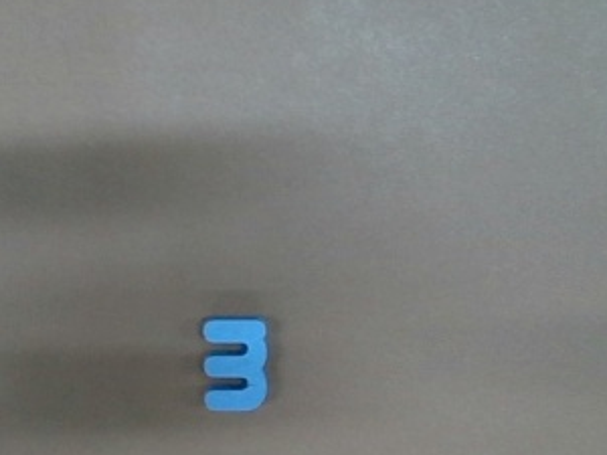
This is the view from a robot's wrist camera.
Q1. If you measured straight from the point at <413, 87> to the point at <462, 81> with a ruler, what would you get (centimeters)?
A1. Estimated: 1.8 centimetres.

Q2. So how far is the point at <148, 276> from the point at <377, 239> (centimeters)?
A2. Roughly 8.9 centimetres.

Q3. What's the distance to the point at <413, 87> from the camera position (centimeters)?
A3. The depth is 29.9 centimetres.

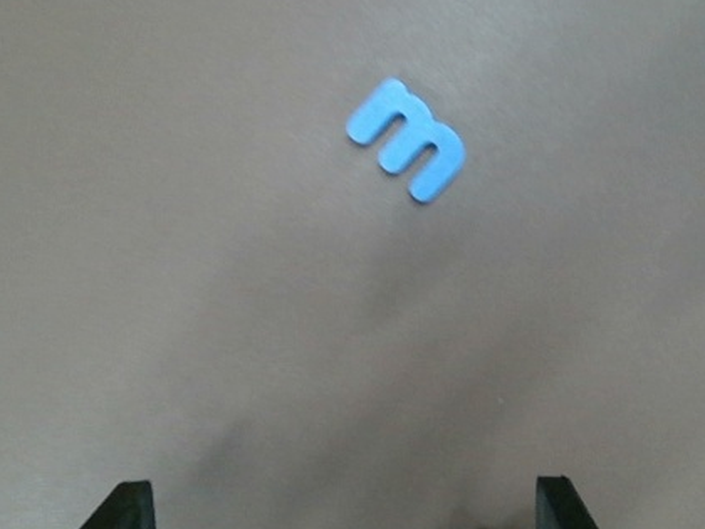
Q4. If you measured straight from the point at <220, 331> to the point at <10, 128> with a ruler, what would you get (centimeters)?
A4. Estimated: 10.0 centimetres.

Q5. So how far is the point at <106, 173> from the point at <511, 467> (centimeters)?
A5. Roughly 17.1 centimetres.

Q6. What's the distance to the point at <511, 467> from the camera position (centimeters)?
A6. The depth is 22.1 centimetres.

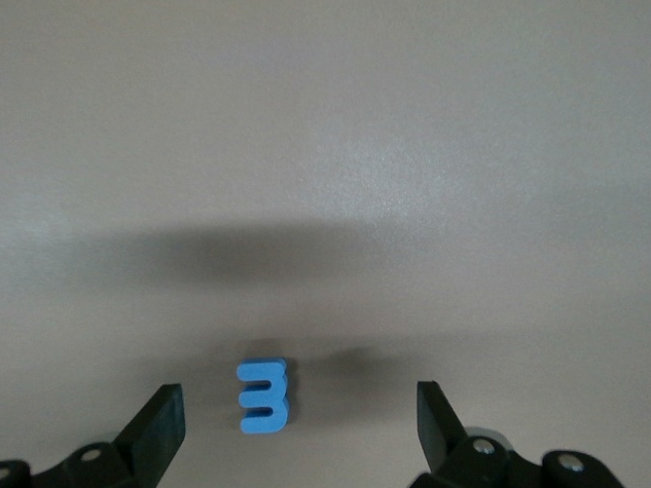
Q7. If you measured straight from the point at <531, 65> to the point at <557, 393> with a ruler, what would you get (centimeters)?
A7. Estimated: 17.0 centimetres.

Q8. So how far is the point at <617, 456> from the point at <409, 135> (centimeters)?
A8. Roughly 20.3 centimetres.

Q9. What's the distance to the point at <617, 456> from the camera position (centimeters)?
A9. The depth is 20.9 centimetres.

